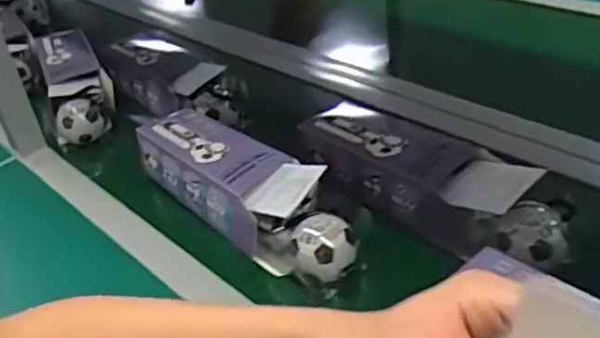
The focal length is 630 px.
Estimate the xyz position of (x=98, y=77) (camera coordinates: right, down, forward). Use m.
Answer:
(-0.300, -0.136, 0.931)

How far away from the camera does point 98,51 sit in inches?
37.56

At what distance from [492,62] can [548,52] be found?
9.8 centimetres

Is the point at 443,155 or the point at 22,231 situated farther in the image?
the point at 22,231

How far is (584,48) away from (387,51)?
0.360 meters

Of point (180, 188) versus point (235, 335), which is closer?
point (235, 335)

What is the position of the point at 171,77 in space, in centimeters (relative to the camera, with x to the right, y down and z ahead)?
(-18.0, -12.7, 87.5)

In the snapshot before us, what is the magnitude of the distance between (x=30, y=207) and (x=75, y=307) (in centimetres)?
42.5

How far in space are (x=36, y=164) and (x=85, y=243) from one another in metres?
0.183

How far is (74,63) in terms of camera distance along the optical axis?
0.930 meters

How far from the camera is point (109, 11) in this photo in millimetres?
1369

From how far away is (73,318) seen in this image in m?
0.380

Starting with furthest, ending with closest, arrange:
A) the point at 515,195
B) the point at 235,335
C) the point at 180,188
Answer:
the point at 180,188, the point at 515,195, the point at 235,335

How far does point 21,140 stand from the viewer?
86.0cm

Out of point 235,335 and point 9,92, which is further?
point 9,92

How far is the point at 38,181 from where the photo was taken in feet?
2.590

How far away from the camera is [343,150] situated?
0.696 m

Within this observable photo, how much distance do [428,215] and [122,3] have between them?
0.971 metres

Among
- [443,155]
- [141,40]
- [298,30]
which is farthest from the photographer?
[298,30]

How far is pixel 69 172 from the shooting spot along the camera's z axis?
2.757ft

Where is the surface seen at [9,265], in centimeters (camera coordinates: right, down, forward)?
(-36.1, 12.0, 77.2)

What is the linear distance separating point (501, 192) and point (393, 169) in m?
0.117

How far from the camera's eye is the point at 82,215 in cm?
75.4
